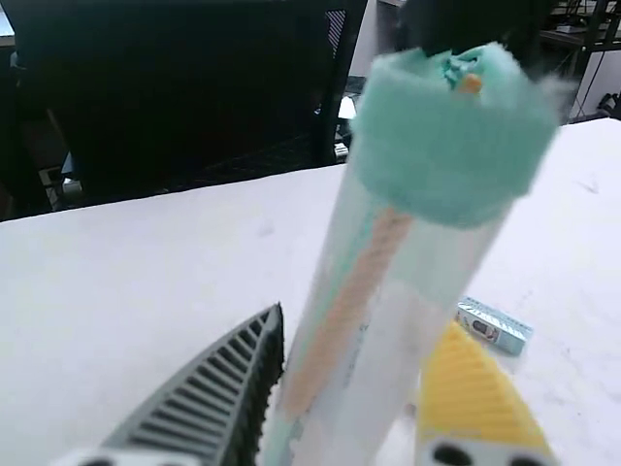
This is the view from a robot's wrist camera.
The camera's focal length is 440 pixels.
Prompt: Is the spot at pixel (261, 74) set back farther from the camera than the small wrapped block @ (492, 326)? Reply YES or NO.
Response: YES.

